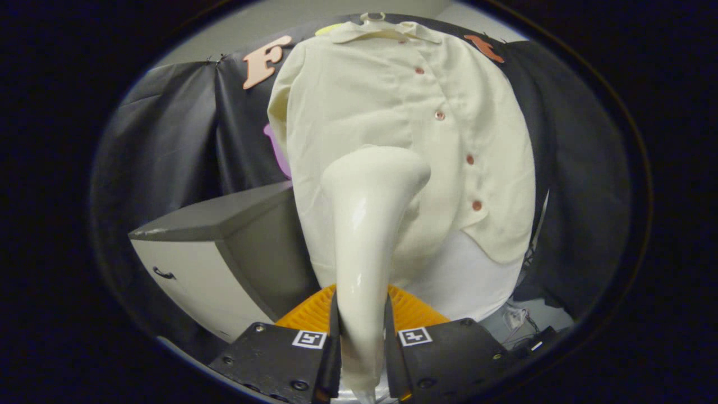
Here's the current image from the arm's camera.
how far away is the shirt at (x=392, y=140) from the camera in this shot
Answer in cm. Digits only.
21.4

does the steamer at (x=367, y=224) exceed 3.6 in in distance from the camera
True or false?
True

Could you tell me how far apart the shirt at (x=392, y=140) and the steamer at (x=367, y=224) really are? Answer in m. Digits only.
0.150

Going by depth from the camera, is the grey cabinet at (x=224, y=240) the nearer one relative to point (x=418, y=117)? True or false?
True

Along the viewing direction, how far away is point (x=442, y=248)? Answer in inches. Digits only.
9.5

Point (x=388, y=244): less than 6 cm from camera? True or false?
False

